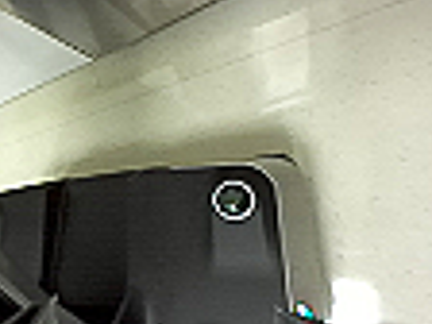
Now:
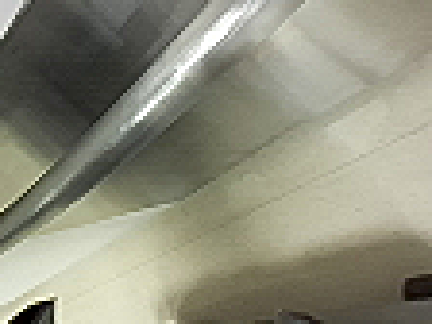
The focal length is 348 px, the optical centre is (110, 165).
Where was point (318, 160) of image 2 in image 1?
[231, 47]
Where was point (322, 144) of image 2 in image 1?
[240, 32]
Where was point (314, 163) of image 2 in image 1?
[227, 50]
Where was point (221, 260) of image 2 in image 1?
[115, 134]
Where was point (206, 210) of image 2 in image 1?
[118, 83]
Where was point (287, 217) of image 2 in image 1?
[185, 100]
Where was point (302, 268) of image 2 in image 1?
[182, 149]
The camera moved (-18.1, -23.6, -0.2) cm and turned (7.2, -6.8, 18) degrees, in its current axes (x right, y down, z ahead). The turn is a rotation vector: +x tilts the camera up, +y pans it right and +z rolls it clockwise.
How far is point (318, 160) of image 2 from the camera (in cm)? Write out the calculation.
Same point in image 1: (231, 47)
Lens distortion: small
Corrected for the turn = (231, 47) rotated by (-7.2, 6.8, -18) degrees = (236, 52)
Shift in y = 52 - 160 = -108 px
Pixels from centre = 52 - 165 = -113 px
Depth = (focal length × move down - pixels from centre × move ahead) / shift = (348 × (-23.6) - (-113) × (-0.2)) / (-108) = (-8212.8 - 22.6) / (-108) = -8235.4 / (-108) = 76.3 cm
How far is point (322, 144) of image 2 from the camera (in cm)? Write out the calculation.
Same point in image 1: (240, 32)
Lens distortion: small
Corrected for the turn = (240, 32) rotated by (-7.2, 6.8, -18) degrees = (240, 35)
Shift in y = 35 - 144 = -109 px
Pixels from centre = 35 - 165 = -130 px
Depth = (focal length × move down - pixels from centre × move ahead) / shift = (348 × (-23.6) - (-130) × (-0.2)) / (-109) = (-8212.8 - 26) / (-109) = -8238.8 / (-109) = 75.6 cm
